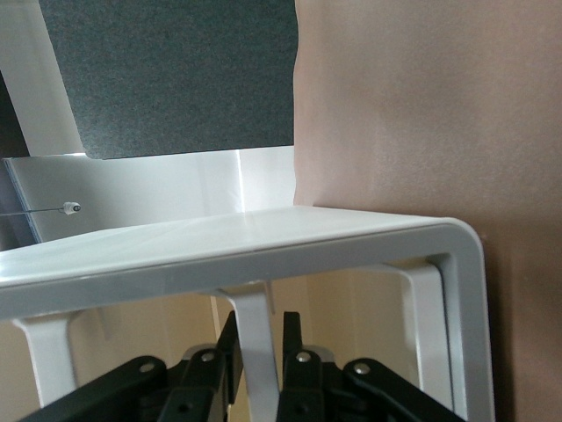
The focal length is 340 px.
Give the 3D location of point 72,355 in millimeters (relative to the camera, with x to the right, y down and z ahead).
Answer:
(-70, 47, 112)

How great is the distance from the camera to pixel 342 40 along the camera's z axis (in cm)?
28.0

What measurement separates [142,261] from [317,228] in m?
0.067

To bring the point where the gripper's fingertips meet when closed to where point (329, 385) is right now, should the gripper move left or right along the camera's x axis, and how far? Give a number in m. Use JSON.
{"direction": "right", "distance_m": 0.025}

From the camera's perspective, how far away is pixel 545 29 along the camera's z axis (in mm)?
101

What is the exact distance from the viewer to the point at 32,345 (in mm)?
110

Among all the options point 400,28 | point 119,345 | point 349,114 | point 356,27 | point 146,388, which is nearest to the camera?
point 146,388

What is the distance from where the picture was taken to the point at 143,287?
0.357 feet

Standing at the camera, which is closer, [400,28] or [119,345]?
[119,345]

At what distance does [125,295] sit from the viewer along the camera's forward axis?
0.109 meters

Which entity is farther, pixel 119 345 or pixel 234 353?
pixel 119 345

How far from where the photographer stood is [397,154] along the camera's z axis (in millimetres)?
204

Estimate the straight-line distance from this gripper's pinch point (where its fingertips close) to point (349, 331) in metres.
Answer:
0.115

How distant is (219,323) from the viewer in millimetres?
338

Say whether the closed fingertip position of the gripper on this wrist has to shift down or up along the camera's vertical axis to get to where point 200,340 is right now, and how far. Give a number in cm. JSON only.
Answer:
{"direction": "down", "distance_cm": 5.4}

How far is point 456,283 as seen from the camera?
12.6 centimetres

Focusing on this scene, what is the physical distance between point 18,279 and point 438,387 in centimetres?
15.7

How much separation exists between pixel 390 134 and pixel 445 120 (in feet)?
0.191

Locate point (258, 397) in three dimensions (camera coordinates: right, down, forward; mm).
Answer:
(-9, 67, 125)

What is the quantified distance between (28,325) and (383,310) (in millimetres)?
155

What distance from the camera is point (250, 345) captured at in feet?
0.402

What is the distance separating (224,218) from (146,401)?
0.223m

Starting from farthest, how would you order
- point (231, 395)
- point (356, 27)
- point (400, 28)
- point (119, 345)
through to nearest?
point (356, 27)
point (400, 28)
point (119, 345)
point (231, 395)

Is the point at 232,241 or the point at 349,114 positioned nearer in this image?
the point at 232,241

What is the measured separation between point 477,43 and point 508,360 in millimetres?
122

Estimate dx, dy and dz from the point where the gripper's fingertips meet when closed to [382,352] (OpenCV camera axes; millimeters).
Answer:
(66, 15, 26)

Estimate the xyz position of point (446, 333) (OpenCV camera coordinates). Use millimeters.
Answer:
(64, 47, 133)
